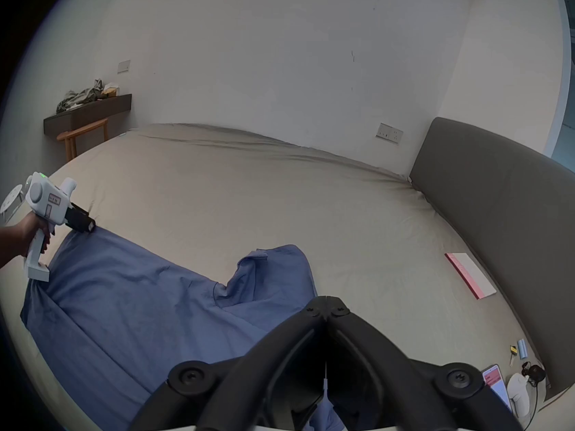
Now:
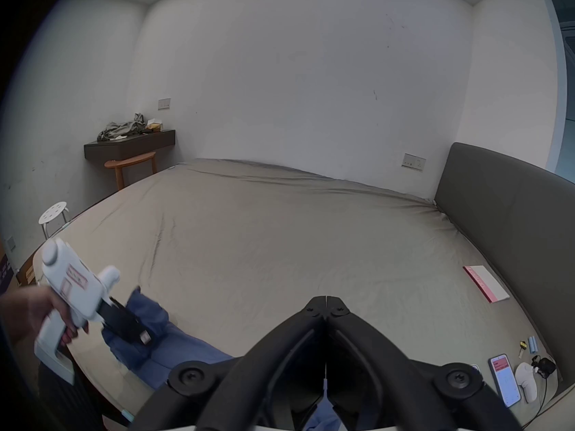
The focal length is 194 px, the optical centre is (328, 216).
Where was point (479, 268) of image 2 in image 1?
[462, 256]
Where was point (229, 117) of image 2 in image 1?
[187, 77]
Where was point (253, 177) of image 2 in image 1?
[204, 141]
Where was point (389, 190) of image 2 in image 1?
[360, 162]
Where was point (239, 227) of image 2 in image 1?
[171, 198]
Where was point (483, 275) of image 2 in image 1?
[467, 264]
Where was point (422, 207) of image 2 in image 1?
[395, 182]
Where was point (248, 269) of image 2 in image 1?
[169, 252]
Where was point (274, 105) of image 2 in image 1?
[237, 63]
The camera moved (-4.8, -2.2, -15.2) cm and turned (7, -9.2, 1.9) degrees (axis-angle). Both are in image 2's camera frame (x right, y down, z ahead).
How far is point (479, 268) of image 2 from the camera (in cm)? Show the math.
In image 1: (462, 256)
Lens distortion: too large to triangulate
Estimated depth ~ 65.8 cm
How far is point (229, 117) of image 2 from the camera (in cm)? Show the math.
In image 1: (187, 77)
Lens distortion: too large to triangulate
Estimated depth ~ 122.2 cm
